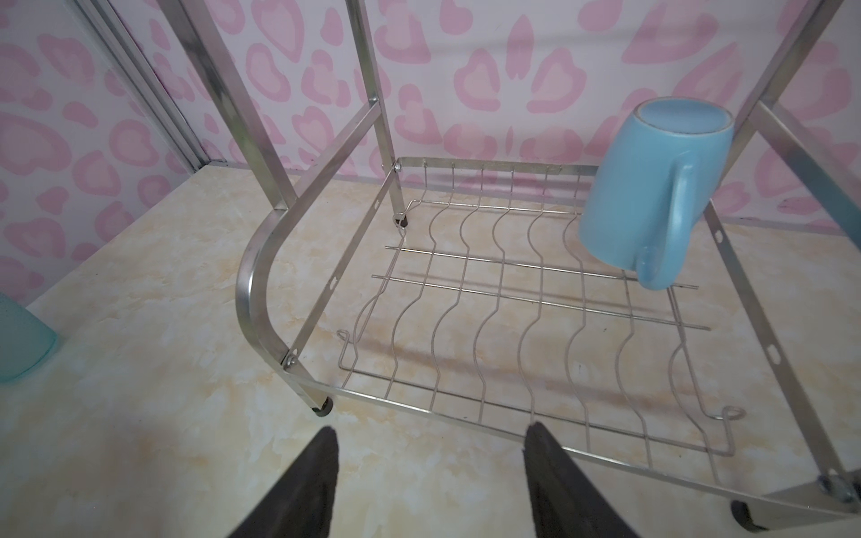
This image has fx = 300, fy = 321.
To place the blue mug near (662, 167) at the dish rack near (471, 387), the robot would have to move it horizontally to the left in the image.
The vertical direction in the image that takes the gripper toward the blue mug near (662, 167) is up.
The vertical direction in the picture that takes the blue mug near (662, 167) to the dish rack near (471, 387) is down.
